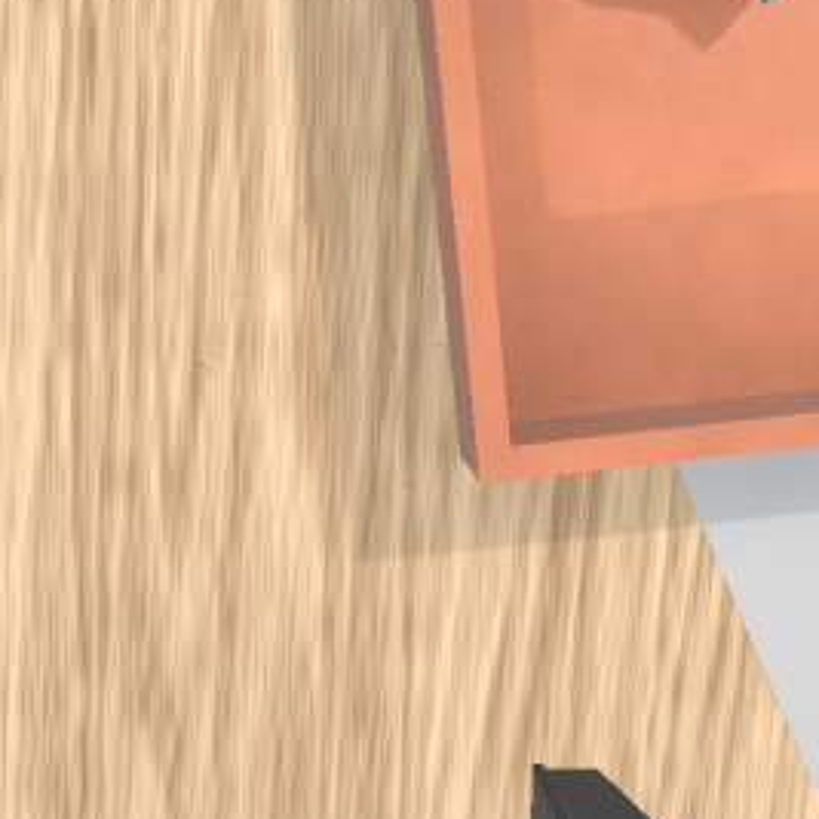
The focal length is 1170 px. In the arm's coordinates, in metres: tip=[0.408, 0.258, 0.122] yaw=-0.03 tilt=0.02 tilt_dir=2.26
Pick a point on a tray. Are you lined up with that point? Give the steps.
Tray: pixel (756, 148)
Spot straight below the gripper: (275, 550)
Offset right in the picture ≈ 0.116 m
Offset up in the picture ≈ 0.100 m
Picture right, in the arm's axes = (cos(yaw), sin(yaw)) = (cos(-0.03), sin(-0.03)) = (1.000, -0.030)
Picture up, in the arm's axes = (-sin(yaw), cos(yaw)) = (0.030, 1.000)
Move = offset right × picture right + offset up × picture up = 0.116 × (1.000, -0.030) + 0.100 × (0.030, 1.000) = (0.119, 0.097) m
New position = tip + move = (0.408, 0.258) + (0.119, 0.097) = (0.527, 0.355) m
Length of the move = √(0.119² + 0.097²) = 0.154 m
Lined up (within 0.02 m)? 0.154 ≥ 0.02, so no
